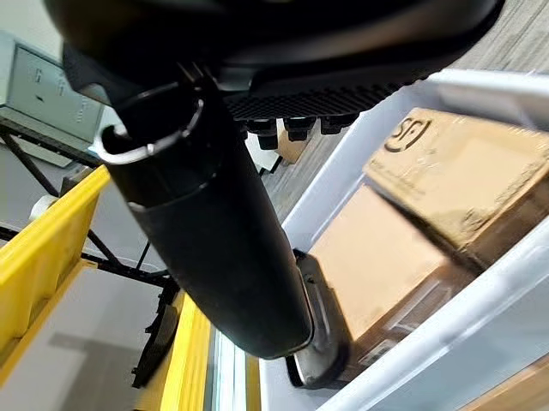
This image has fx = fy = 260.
Please tell me the depth of point (105, 156) as seen from the camera.
Answer:
From where the picture was taken, point (105, 156) is about 51 millimetres away.
Please tell me the depth of point (540, 305) as seen from the camera.
Answer:
From where the picture was taken, point (540, 305) is about 152 millimetres away.
Please tell me the depth of point (278, 293) as seen from the camera.
Answer:
From where the picture was taken, point (278, 293) is about 75 millimetres away.
Please tell me the depth of point (496, 364) as seen from the camera.
Answer:
From where the picture was taken, point (496, 364) is about 179 millimetres away.
Please tell me the depth of point (301, 296) as seen from the camera.
Answer:
From where the picture was taken, point (301, 296) is about 84 millimetres away.
Please tell me the depth of point (407, 62) as seen from the camera.
Answer:
From where the picture was taken, point (407, 62) is about 50 millimetres away.
